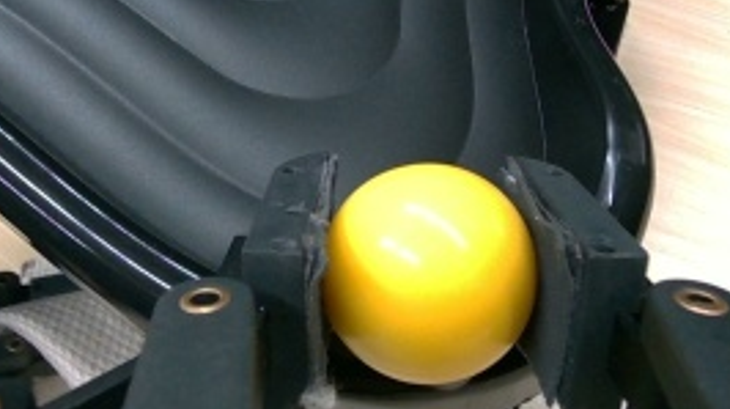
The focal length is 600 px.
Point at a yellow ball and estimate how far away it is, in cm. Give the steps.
Position in the image: (432, 251)
Opposite edges: (429, 166), (429, 382)
Apparent span = 382 - 166 = 216 px
Physical span ≈ 3.1 cm
Distance from the camera = focal length · physical span / apparent span = 600 · 3.1 / 216 = 8.6 cm
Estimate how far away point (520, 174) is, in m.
0.096
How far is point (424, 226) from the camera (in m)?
0.083
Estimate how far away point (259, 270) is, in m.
0.073
